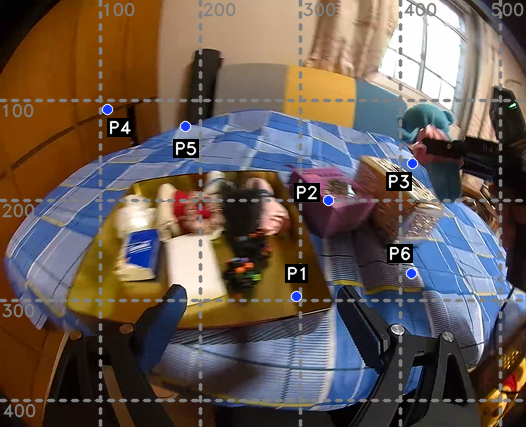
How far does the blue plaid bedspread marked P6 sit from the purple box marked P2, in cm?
18.1 centimetres
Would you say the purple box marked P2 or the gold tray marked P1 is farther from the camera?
the purple box
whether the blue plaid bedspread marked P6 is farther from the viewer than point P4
no
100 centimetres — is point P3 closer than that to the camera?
yes
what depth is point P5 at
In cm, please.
70.1 centimetres
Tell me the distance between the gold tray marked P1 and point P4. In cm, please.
113.9 centimetres
